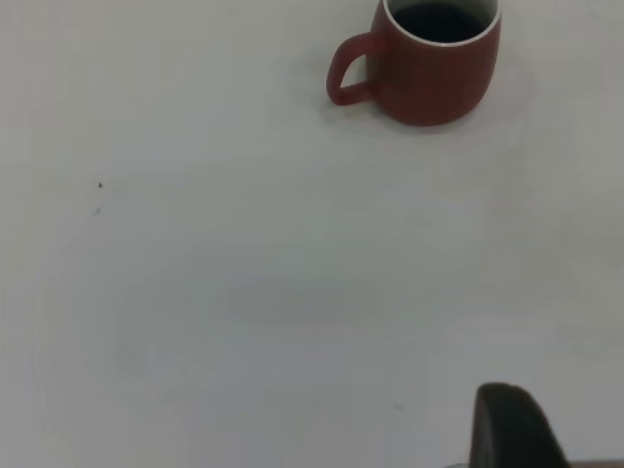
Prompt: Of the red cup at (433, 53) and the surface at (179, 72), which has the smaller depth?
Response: red cup at (433, 53)

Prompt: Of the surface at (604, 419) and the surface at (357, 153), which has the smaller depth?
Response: surface at (604, 419)

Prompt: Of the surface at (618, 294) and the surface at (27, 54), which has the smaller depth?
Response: surface at (618, 294)

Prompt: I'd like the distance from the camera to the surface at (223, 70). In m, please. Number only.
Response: 0.587

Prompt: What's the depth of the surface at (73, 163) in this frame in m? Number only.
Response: 0.549

